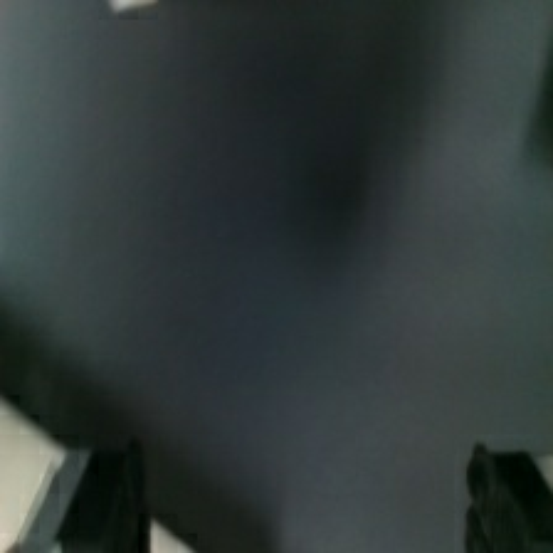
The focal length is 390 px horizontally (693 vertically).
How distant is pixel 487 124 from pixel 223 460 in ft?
0.352

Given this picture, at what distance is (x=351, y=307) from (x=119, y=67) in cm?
8.2

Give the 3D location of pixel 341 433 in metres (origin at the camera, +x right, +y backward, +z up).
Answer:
(0.022, -0.141, -0.033)

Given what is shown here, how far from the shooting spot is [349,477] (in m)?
0.145

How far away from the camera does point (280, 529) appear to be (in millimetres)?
148

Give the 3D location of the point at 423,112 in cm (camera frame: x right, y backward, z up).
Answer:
(4.3, -11.8, 2.7)

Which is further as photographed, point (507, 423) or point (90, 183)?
point (507, 423)

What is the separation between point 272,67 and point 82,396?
8.7 cm

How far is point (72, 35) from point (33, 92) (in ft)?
0.050

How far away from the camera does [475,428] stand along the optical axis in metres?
0.144

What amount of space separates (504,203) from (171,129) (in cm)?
10.6

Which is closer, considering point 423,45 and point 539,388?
point 423,45

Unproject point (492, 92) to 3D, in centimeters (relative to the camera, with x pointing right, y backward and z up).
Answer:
(6.4, -11.8, 3.1)

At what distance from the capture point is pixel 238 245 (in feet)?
0.406

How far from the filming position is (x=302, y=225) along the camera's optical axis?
0.405 ft

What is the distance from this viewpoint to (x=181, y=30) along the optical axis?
11.0cm

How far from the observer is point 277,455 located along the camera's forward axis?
0.463ft

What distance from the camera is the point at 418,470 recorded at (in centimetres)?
14.6

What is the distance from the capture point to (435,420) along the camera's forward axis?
0.142 meters
